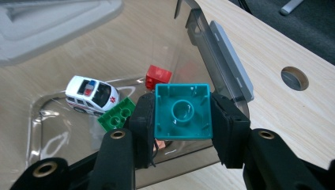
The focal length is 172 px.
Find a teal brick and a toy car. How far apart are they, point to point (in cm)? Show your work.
Teal brick: pixel (182, 112), depth ≈ 9.7 cm
Toy car: pixel (92, 94), depth ≈ 20.8 cm
Difference across the image ≈ 9.9 cm
Depth difference = 20.8 − 9.7 = 11.1 cm
Distance = √(difference across the image² + depth difference²) = √(9.9² + 11.1²) = 14.9 cm
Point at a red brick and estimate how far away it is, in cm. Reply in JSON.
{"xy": [158, 76], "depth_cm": 23.1}
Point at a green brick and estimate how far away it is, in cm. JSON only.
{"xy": [117, 114], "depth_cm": 21.7}
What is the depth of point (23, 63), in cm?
26.3
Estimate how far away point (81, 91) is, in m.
0.207
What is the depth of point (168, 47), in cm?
30.2
